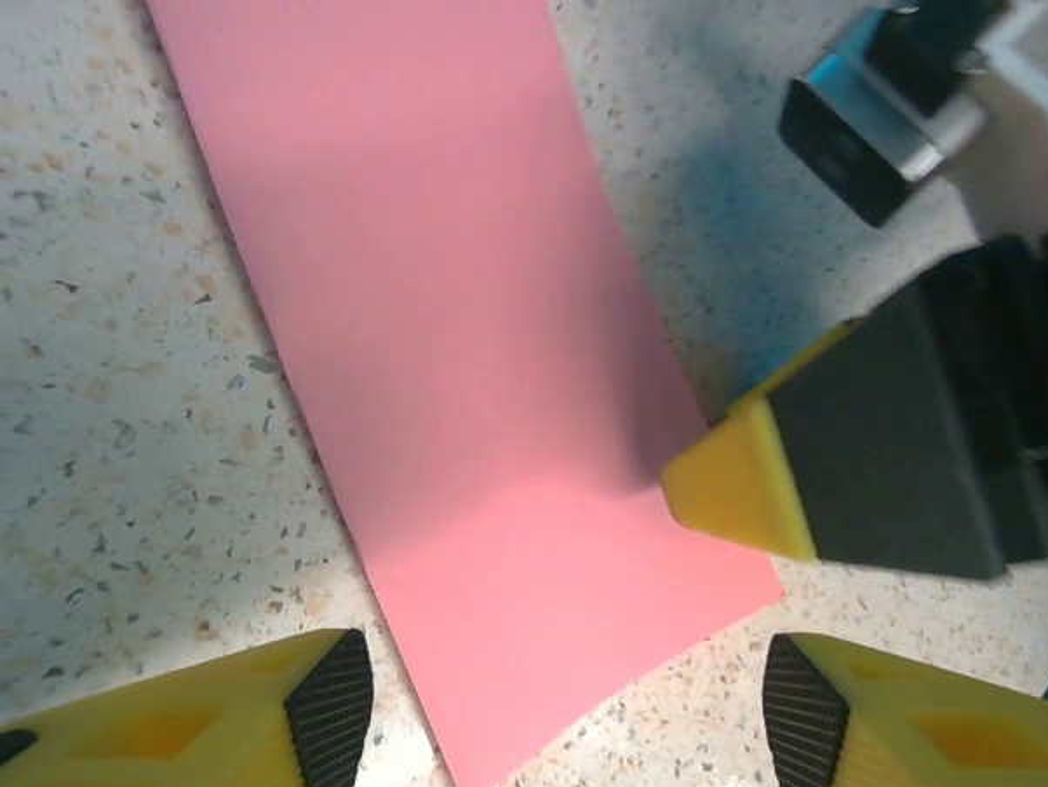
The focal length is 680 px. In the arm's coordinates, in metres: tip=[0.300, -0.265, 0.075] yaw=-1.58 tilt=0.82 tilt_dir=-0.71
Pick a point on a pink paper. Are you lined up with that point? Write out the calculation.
Pink paper: at (484, 375)
Where the gripper would land if lowered straight down: (396, 604)
Offset right in the image: about 0.021 m
Offset up in the image: about 0.052 m
Image right, in the arm's axes = (cos(yaw), sin(yaw)) = (cos(-1.58), sin(-1.58)) = (-0.009, -1.000)
Image up, in the arm's axes = (-sin(yaw), cos(yaw)) = (1.000, -0.009)
Move = offset right * image right + offset up * image up = 0.021 * (-0.009, -1.000) + 0.052 * (1.000, -0.009) = (0.052, -0.021) m
Target = tip + move = (0.300, -0.265) + (0.052, -0.021) = (0.352, -0.286) m
Distance to move = sqrt(0.052^2 + (-0.021)^2) = 0.056 m
Lined up (within 0.02 m)? 0.056 >= 0.02, so no
